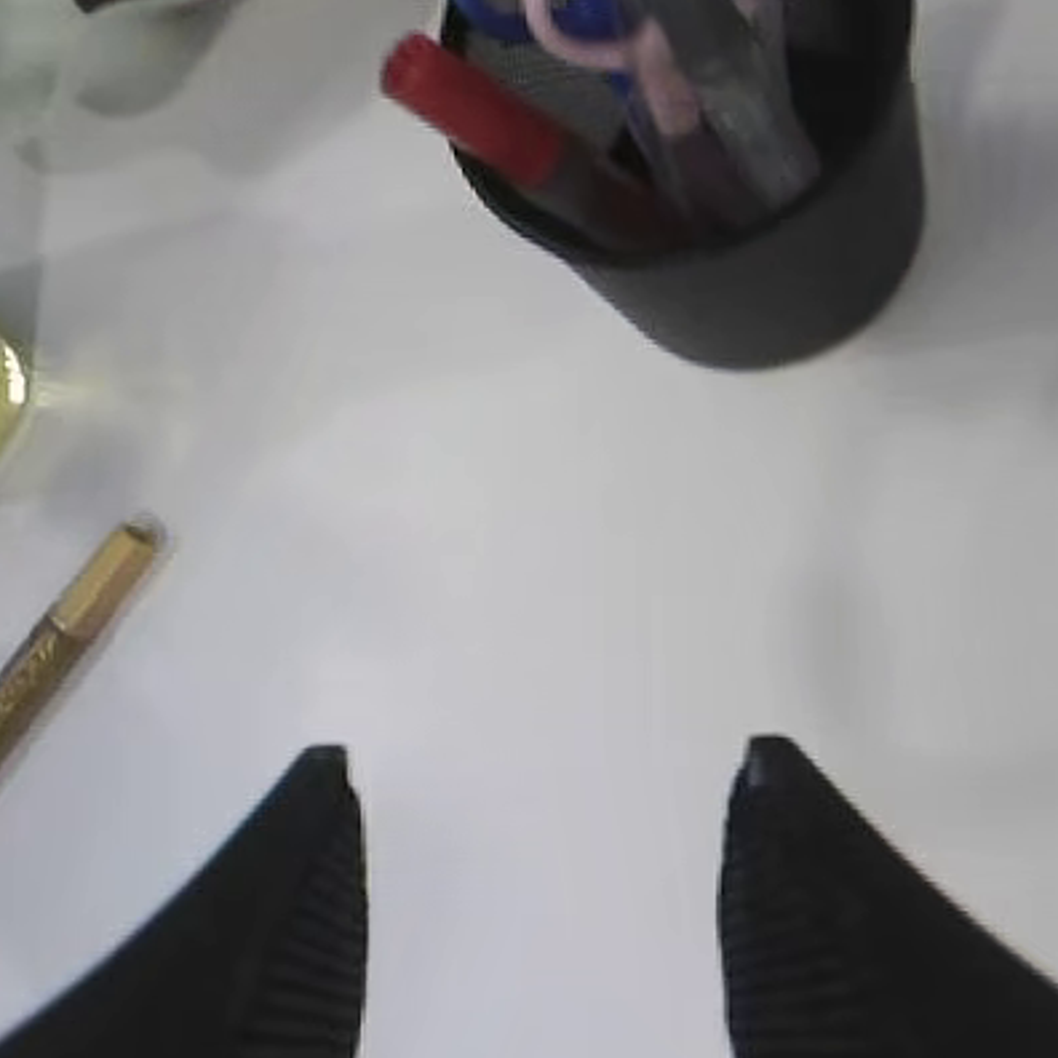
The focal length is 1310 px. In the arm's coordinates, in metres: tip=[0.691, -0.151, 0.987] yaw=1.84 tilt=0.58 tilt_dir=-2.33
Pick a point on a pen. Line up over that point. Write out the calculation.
Pen: pixel (100, 591)
Going straight down, the gripper lands at: (789, 660)
Offset right in the image ≈ -0.185 m
Offset up in the image ≈ 0.019 m
Image right, in the arm's axes = (cos(yaw), sin(yaw)) = (cos(1.84), sin(1.84)) = (-0.266, 0.964)
Image up, in the arm's axes = (-sin(yaw), cos(yaw)) = (-0.964, -0.266)
Move = offset right · image right + offset up · image up = -0.185 · (-0.266, 0.964) + 0.019 · (-0.964, -0.266) = (0.031, -0.183) m
New position = tip + move = (0.691, -0.151) + (0.031, -0.183) = (0.722, -0.334) m
Length of the move = √(0.031² + (-0.183)²) = 0.186 m
Lined up before the move (within 0.02 m)? 0.186 ≥ 0.02, so no
